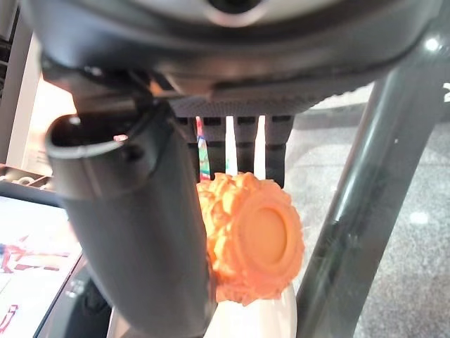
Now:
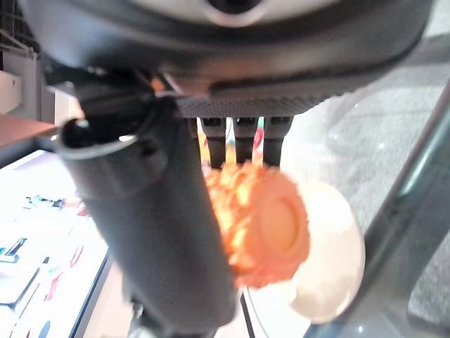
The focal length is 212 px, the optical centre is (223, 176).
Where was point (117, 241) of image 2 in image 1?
on the gripper
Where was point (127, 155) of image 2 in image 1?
on the gripper
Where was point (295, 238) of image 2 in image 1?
moved
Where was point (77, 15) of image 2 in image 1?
on the gripper
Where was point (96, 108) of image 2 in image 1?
on the gripper
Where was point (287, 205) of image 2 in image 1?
moved
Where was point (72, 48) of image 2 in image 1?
on the gripper
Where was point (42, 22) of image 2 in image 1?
on the gripper
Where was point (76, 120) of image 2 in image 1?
on the gripper
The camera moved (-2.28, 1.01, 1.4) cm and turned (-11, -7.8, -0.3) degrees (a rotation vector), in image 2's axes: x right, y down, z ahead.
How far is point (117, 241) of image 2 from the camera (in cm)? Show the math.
Same point in image 1: it moves with the camera, so can't triangulate
Estimated depth ≈ 6.3 cm
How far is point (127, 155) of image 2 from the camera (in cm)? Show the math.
Same point in image 1: it moves with the camera, so can't triangulate
Estimated depth ≈ 5.0 cm
